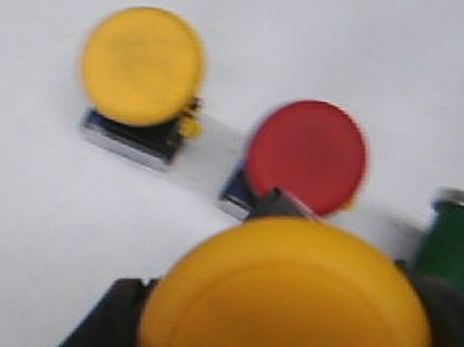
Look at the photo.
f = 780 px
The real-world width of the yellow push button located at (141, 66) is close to thirty-six millimetres.
